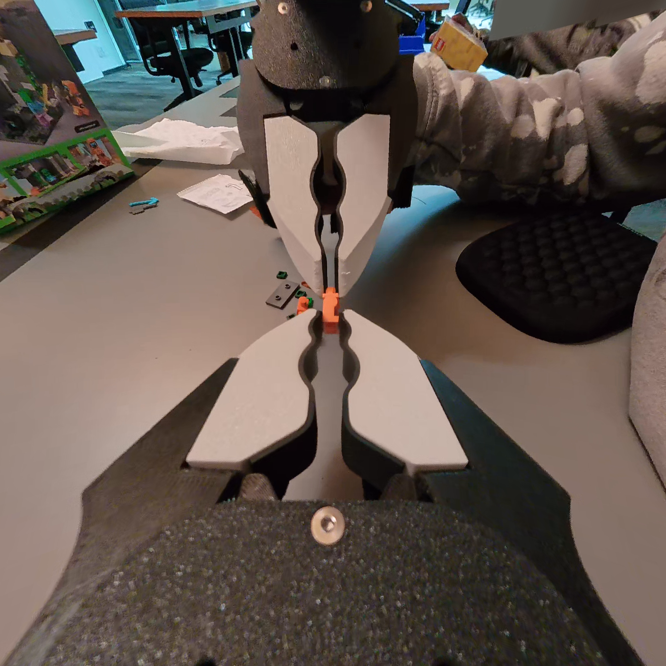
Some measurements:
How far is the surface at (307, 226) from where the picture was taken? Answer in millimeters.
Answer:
139 millimeters
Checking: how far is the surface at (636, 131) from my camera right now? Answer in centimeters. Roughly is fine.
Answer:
20 centimeters
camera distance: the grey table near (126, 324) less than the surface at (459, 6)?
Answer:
yes
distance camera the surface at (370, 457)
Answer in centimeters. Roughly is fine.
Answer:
7 centimeters
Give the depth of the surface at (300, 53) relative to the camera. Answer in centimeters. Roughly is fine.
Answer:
14 centimeters
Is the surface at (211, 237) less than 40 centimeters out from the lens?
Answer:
yes
